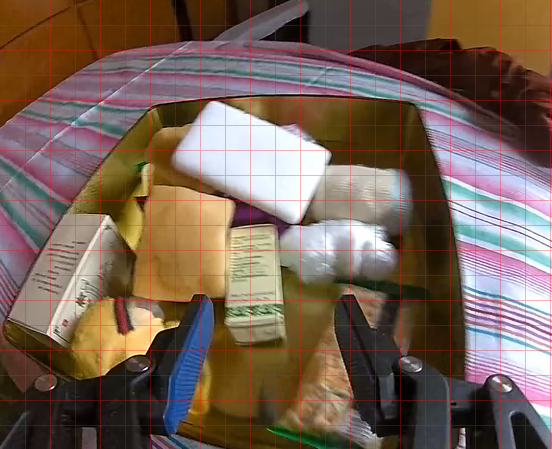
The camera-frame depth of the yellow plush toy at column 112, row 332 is 6 in.
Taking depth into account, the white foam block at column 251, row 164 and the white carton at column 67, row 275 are 6 in apart.
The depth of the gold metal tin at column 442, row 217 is 7 in.
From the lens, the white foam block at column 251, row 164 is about 8 in away.
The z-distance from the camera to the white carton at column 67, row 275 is 7 in.
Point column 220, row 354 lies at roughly 7 in from the camera.
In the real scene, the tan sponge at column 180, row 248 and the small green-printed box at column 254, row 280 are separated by 2 in, point to point.
